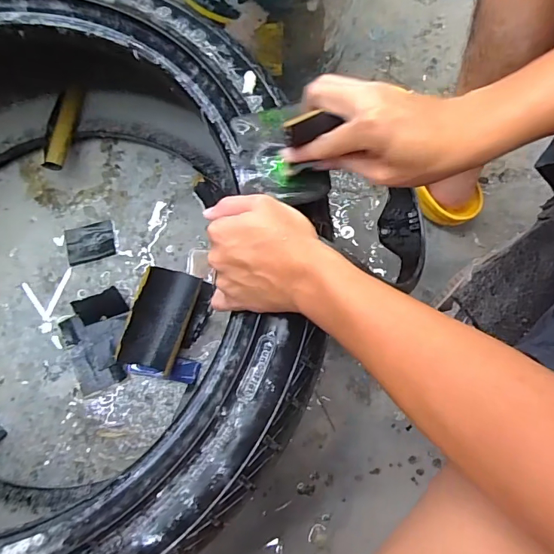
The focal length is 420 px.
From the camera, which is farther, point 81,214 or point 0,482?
point 81,214

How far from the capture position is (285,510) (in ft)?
1.809

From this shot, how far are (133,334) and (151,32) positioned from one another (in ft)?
1.198

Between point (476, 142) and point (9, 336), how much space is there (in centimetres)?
64.9

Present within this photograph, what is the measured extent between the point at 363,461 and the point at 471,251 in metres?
0.346

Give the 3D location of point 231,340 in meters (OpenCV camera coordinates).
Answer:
(-0.040, 0.056, 0.370)

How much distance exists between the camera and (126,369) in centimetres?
59.7

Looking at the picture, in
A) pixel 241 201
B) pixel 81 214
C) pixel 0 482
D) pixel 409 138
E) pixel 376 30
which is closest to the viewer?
pixel 409 138

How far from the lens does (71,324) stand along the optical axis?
614 millimetres

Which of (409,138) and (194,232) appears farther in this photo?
(194,232)

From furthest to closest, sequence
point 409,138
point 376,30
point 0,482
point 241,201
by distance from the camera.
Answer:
1. point 376,30
2. point 0,482
3. point 241,201
4. point 409,138

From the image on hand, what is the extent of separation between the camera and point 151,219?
656mm

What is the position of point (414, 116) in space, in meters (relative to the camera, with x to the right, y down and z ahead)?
(0.095, -0.111, 0.291)

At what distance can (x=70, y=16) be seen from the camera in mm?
457

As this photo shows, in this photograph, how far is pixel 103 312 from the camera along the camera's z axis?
61.3 cm

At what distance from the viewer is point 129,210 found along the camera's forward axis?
66.3 centimetres

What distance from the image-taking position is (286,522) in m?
0.549

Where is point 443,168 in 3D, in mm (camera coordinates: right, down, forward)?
(121, -79, 305)

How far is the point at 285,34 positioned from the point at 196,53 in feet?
0.554

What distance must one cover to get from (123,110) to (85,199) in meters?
0.153

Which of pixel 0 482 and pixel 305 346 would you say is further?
pixel 0 482

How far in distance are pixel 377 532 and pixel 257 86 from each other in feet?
1.863

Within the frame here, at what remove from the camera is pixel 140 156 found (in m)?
0.681
